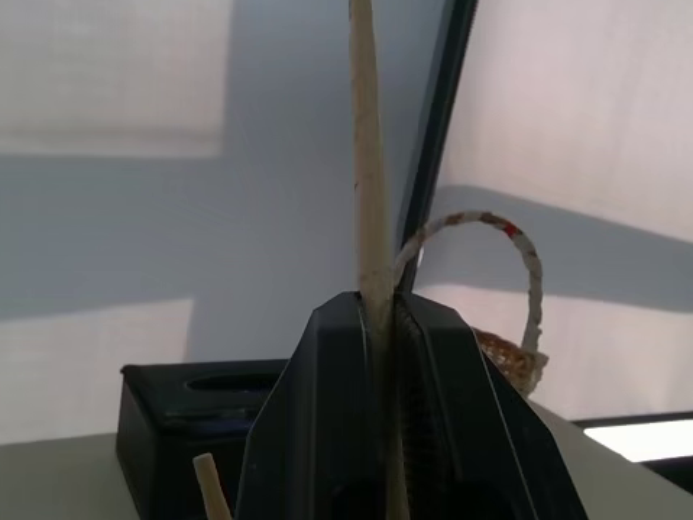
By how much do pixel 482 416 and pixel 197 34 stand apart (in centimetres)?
70.0

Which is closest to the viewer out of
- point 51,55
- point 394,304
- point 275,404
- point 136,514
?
point 275,404

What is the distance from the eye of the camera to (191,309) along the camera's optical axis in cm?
75.6

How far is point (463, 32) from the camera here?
2.823 feet

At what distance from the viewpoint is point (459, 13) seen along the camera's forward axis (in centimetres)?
85.4

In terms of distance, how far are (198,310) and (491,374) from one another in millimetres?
725

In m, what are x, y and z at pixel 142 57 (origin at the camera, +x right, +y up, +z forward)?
(-0.233, 0.231, 0.645)

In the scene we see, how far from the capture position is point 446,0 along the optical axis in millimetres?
852

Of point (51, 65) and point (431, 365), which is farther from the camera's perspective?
point (51, 65)

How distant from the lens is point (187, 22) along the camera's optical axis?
66.4 centimetres

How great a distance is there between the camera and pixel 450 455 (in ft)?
0.201

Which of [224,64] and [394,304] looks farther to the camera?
[224,64]

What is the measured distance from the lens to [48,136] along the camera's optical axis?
0.609m

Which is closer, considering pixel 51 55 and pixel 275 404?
pixel 275 404

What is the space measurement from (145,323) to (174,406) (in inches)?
12.61

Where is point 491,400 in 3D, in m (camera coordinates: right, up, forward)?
(0.017, -0.016, 0.068)

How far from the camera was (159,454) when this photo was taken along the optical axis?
40.4 centimetres

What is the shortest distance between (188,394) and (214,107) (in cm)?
39.5

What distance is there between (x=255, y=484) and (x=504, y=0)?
964 millimetres

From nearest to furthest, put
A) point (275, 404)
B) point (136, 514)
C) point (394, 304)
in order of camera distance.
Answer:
1. point (275, 404)
2. point (394, 304)
3. point (136, 514)

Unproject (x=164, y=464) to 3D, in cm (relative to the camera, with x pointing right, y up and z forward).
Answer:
(-13.2, -14.8, 40.6)

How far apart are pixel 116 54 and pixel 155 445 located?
17.41 inches

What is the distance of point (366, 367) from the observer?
70 mm
